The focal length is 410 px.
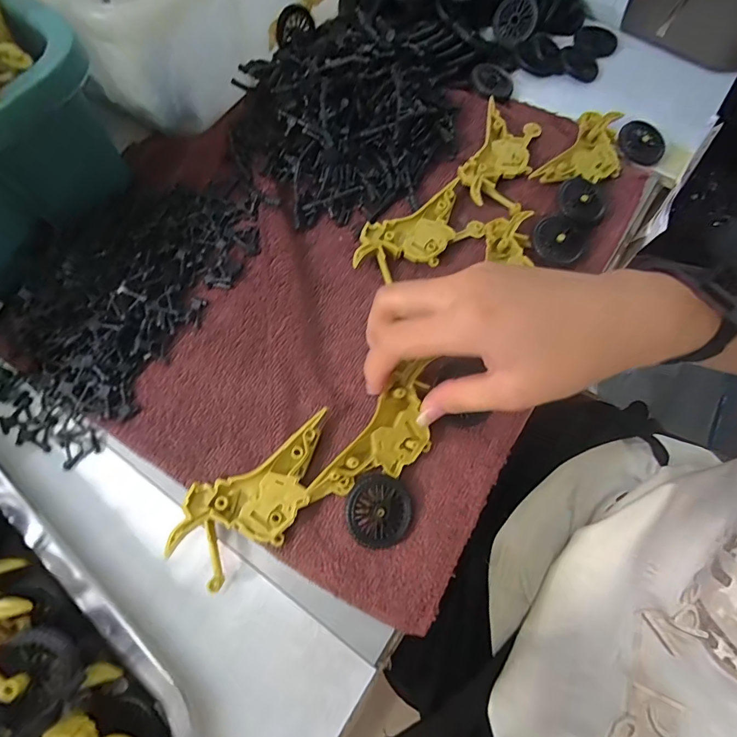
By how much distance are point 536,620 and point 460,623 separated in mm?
67

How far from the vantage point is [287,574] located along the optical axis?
8.97 inches

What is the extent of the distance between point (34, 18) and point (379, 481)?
0.33 m

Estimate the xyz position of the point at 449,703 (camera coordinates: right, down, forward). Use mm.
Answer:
(64, 267, 329)

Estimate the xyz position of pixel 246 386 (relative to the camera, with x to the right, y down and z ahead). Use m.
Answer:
(-0.077, 0.012, 0.260)

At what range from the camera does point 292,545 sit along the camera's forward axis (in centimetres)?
22.5

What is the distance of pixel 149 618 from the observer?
21.7cm

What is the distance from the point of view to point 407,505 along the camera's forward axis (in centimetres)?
23.1

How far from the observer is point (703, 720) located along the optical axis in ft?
0.58

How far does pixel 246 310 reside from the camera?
0.28m

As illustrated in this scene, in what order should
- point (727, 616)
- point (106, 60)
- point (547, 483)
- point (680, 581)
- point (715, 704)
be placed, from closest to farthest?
point (715, 704), point (727, 616), point (680, 581), point (106, 60), point (547, 483)

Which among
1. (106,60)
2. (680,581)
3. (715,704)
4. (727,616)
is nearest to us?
(715,704)

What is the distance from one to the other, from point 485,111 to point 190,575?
1.307 ft

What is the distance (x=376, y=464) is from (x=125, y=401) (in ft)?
0.52

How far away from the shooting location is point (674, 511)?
28.1cm

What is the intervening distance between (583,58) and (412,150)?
7.71 inches

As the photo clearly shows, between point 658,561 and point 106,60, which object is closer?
point 658,561

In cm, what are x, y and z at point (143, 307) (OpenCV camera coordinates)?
(-14.5, -3.9, 26.7)

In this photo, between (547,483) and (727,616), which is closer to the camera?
(727,616)

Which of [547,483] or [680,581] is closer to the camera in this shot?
[680,581]

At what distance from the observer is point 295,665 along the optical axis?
215mm

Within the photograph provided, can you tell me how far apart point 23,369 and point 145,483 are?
110 millimetres

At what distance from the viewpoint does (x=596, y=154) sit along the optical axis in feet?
1.05
